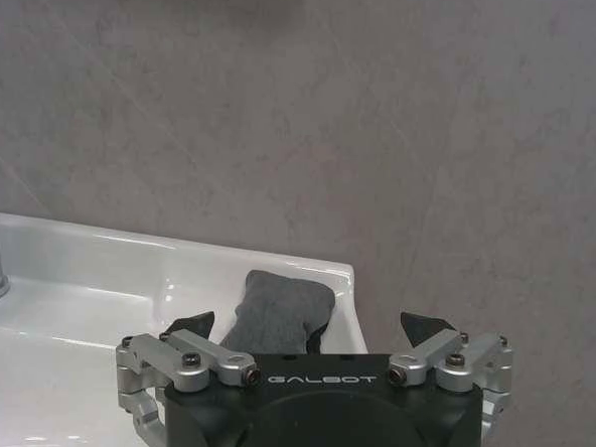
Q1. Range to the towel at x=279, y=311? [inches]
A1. 14.9 in or so.

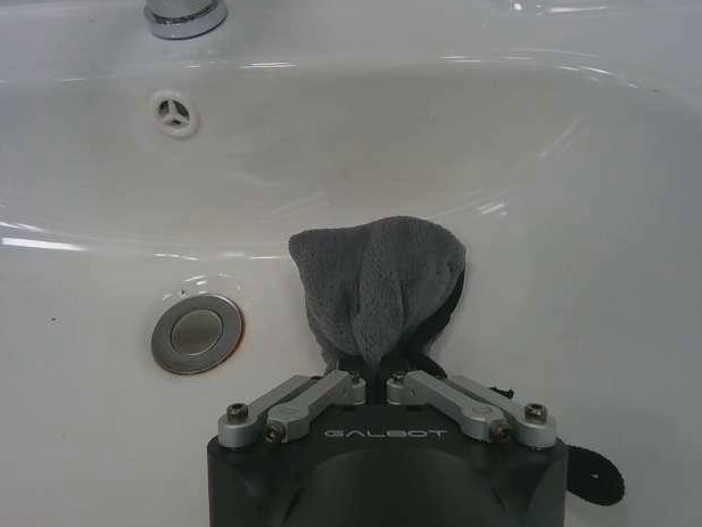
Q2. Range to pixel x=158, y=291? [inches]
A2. 11.9 in or so.

